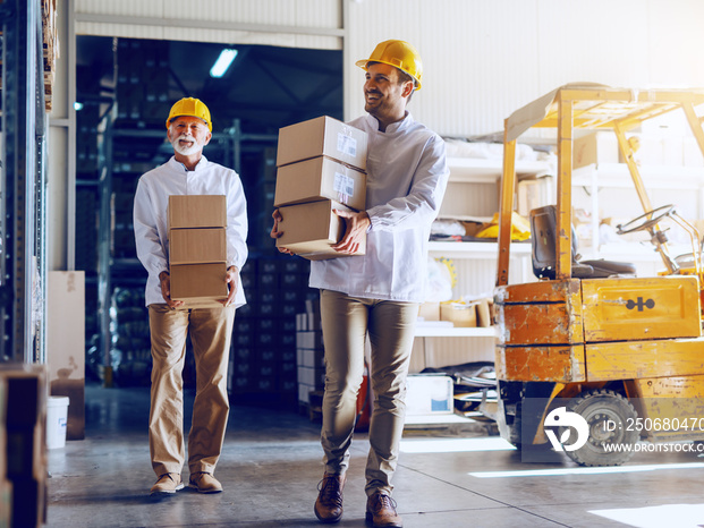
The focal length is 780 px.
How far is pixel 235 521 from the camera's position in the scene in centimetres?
329

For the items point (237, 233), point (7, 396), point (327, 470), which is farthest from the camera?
point (237, 233)

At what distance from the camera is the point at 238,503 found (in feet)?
12.1

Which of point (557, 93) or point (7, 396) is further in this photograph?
point (557, 93)

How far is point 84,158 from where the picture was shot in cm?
1422

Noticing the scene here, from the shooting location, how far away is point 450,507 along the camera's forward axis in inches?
143

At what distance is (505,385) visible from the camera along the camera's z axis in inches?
203

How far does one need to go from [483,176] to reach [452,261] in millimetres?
865

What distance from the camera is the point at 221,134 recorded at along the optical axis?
11664 mm

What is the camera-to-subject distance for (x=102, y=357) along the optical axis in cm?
1265

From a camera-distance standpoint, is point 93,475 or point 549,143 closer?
point 93,475

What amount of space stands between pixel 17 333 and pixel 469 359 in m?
5.41

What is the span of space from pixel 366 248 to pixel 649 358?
2.25 m

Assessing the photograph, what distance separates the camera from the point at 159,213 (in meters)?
4.02

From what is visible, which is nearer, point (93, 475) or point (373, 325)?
point (373, 325)

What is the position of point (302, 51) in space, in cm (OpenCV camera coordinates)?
(-78, -330, 1208)

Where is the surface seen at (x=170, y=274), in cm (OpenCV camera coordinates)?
(-88, 5, 378)

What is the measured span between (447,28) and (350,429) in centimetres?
538

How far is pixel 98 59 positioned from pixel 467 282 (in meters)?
8.85

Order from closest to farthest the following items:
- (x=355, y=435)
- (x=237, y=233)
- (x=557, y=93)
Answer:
(x=237, y=233) → (x=557, y=93) → (x=355, y=435)

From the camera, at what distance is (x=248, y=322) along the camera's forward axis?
10.1 metres

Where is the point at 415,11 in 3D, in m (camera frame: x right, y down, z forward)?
(0.62, -2.47, 7.64)

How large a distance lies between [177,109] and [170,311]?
107cm
